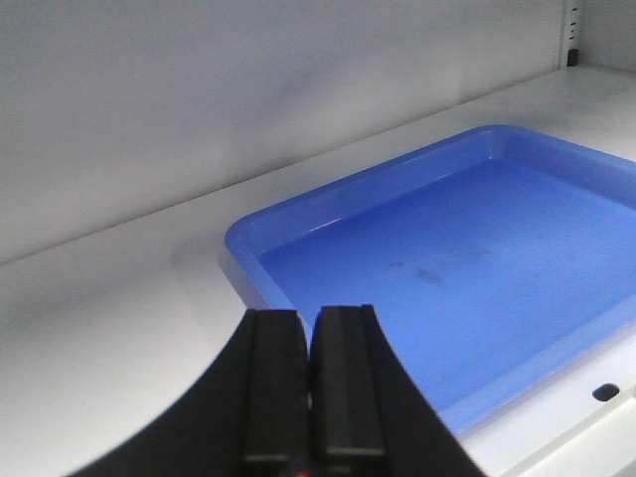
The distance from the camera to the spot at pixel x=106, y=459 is 65 millimeters.
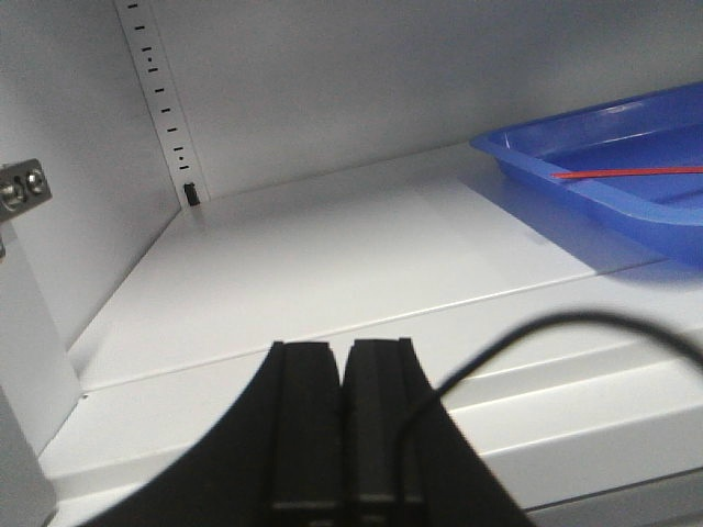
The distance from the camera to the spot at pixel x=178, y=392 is 214 millimeters.
